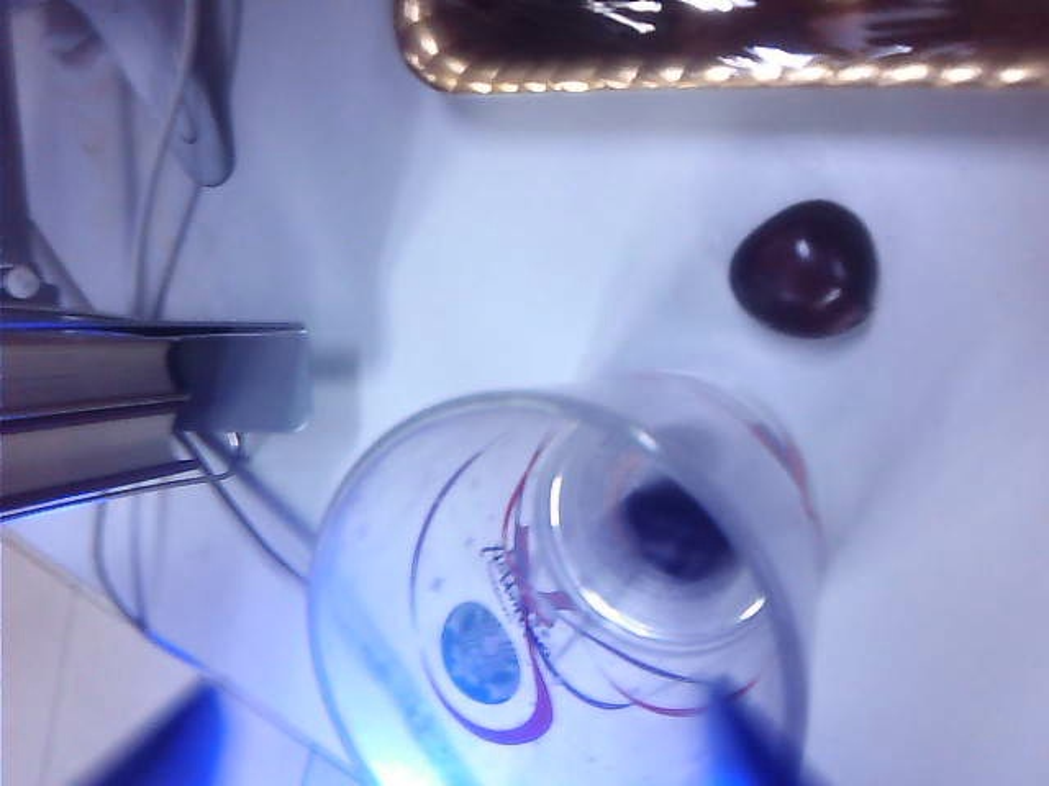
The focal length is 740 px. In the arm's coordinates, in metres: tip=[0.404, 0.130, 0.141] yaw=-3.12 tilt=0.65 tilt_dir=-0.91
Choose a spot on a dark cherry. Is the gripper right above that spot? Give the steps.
Dark cherry: pixel (676, 531)
Going straight down, the gripper lands at: (670, 525)
Error right in the image ≈ 0.001 m
Error up in the image ≈ -0.001 m
Image right, in the arm's axes = (cos(yaw), sin(yaw)) = (cos(-3.12), sin(-3.12)) = (-1.000, -0.022)
Image up, in the arm's axes = (-sin(yaw), cos(yaw)) = (0.022, -1.000)
Move = error right × image right + error up × image up = 0.001 × (-1.000, -0.022) + (-0.001) × (0.022, -1.000) = (-0.001, 0.001) m
Goal = tip + move = (0.404, 0.130) + (-0.001, 0.001) = (0.403, 0.131) m
Distance to move = √((-0.001)² + 0.001²) = 0.001 m
Lined up (within 0.02 m)? 0.001 < 0.02, so yes
